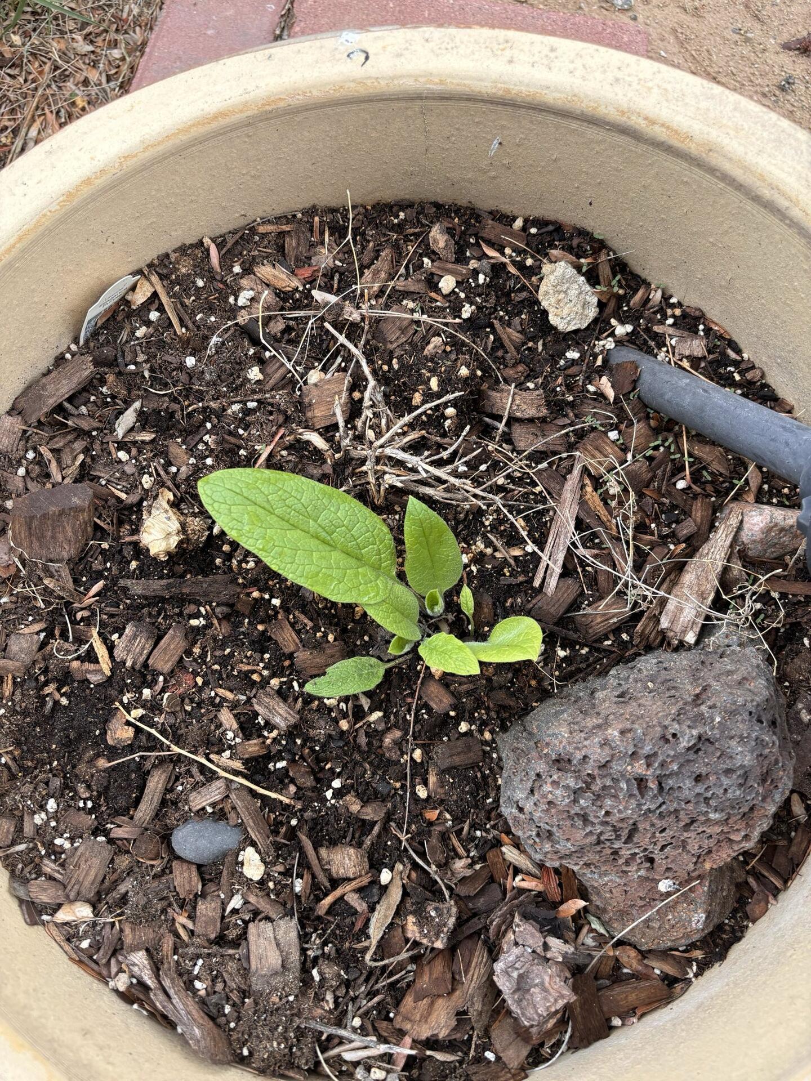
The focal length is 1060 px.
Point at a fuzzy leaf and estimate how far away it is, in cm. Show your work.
Location: (304, 532)
Endpoints: (203, 478), (405, 590)
Size in pixels = √((405 − 203)² + (590 − 478)²) = 231 px
Real size ≈ 8.4 cm
Distance = focal length × real size ÷ size in pixels = 1060 × 8.4 ÷ 231 = 38.5 cm
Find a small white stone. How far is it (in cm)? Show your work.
Location: (567, 297)
Endpoints: (548, 263), (582, 327)
Size in pixels = √((582 − 548)² + (327 − 263)²) = 72 px
Real size ≈ 3.2 cm
Distance = focal length × real size ÷ size in pixels = 1060 × 3.2 ÷ 72 = 47.1 cm
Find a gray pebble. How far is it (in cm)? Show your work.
Location: (204, 840)
Endpoints: (172, 843), (241, 836)
Size in pixels = √((241 − 172)² + (843 − 836)²) = 69 px
Real size ≈ 2.8 cm
Distance = focal length × real size ÷ size in pixels = 1060 × 2.8 ÷ 69 = 43.0 cm
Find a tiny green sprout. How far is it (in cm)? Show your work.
Location: (360, 570)
Endpoints: (208, 476), (535, 657)
Size in pixels = √((535 − 208)² + (657 − 476)²) = 374 px
Real size ≈ 13.9 cm
Distance = focal length × real size ÷ size in pixels = 1060 × 13.9 ÷ 374 = 39.4 cm
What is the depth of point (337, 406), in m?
0.436
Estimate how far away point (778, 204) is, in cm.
40.9
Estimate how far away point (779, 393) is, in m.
0.458
